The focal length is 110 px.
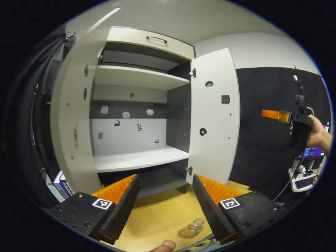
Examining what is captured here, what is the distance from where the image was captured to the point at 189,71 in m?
0.562

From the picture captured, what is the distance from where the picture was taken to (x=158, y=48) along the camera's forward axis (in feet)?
1.379

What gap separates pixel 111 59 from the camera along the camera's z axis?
19.82 inches

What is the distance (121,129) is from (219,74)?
2.029ft

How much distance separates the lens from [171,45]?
1.476 ft

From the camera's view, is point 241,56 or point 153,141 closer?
point 153,141

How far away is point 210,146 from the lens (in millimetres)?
448

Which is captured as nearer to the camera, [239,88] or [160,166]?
[160,166]

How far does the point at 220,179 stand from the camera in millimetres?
385

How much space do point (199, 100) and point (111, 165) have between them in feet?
1.675

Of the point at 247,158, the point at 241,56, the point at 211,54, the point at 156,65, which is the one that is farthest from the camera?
the point at 241,56

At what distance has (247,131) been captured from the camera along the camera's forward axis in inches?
41.62

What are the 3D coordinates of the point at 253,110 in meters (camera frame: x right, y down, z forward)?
(1.087, -0.229, 1.097)

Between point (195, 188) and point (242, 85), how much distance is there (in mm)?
1492

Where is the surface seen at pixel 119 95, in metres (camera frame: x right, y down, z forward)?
(-0.295, -0.206, 0.605)

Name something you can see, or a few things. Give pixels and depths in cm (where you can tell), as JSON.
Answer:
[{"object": "white cabinet", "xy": [139, 159], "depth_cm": 49.4}, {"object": "round coaster", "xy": [182, 235]}, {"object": "wooden table", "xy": [160, 213]}, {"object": "small clear bottle", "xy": [196, 224]}]

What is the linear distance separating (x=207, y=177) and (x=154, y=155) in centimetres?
29.5

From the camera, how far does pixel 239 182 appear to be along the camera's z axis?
101.7 cm
